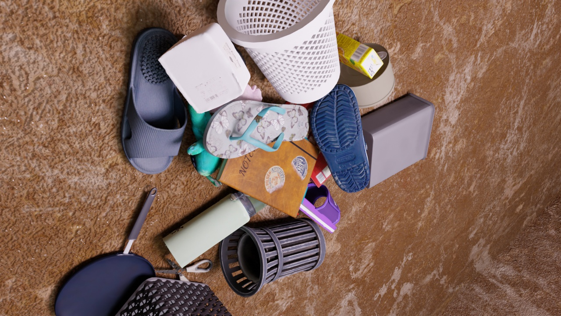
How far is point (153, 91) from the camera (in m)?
0.63
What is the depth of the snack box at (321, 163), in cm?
94.1
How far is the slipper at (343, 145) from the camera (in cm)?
88.5
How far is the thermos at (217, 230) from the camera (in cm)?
88.1
